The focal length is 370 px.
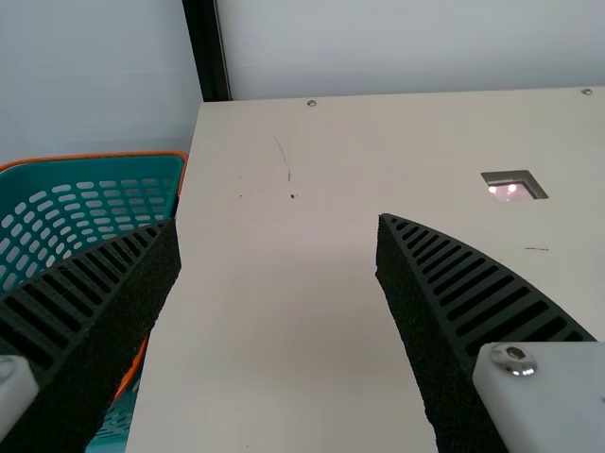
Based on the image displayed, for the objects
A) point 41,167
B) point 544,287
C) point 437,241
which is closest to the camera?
point 437,241

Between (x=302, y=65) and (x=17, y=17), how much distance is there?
407 millimetres

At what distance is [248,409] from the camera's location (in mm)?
271

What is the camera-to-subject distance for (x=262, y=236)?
0.38m

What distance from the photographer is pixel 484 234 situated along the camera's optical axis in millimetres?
385

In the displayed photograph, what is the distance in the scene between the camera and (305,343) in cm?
30.6

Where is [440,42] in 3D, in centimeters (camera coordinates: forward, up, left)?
(57.2, 27.8, -21.6)

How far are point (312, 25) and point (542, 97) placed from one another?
373 millimetres

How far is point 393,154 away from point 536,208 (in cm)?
17.3

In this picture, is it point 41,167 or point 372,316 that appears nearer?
point 372,316

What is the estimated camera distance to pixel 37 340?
76 mm

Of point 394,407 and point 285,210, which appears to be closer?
point 394,407

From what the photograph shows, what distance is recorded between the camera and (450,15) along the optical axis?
0.55 m

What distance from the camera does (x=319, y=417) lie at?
267 mm

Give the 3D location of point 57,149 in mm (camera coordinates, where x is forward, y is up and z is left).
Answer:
(665, 130, 447)

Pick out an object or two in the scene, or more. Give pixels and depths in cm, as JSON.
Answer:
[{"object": "teal basket", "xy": [104, 170], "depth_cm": 55.9}]

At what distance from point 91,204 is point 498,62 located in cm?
70.4

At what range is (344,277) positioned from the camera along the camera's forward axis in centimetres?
34.8
